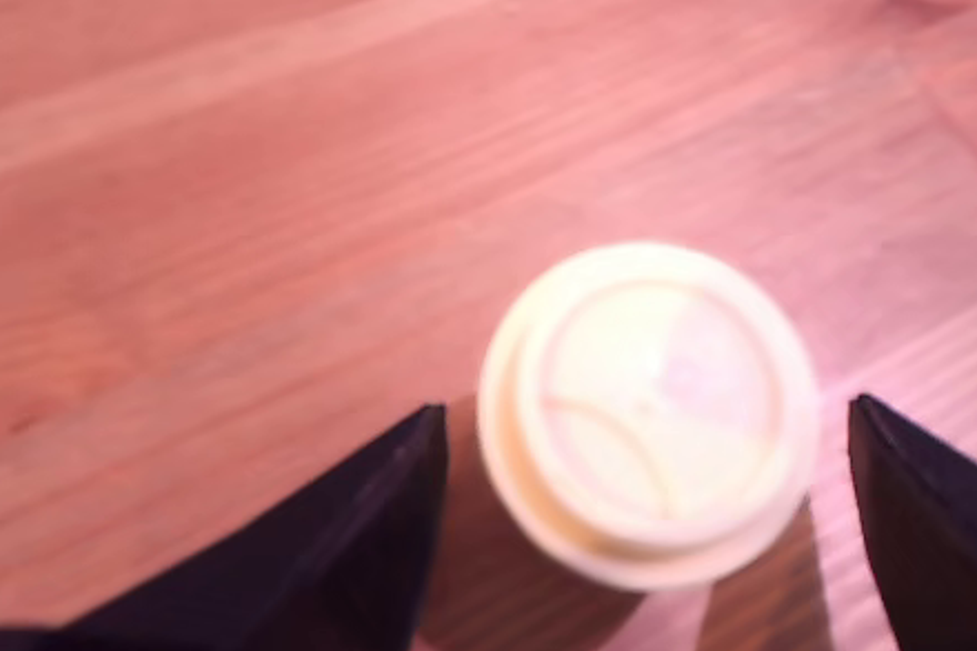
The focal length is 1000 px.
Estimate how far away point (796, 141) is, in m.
0.17
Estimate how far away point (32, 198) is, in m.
0.15
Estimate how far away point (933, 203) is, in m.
0.17
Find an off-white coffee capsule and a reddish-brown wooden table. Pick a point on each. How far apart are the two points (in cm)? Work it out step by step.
Off-white coffee capsule: pixel (647, 412), depth ≈ 10.4 cm
Reddish-brown wooden table: pixel (223, 1), depth ≈ 16.8 cm
Difference across the image ≈ 8.8 cm
Depth difference = 16.8 - 10.4 = 6.4 cm
Distance = sqrt(difference across the image^2 + depth difference^2) = sqrt(8.8^2 + 6.4^2) = 10.9 cm
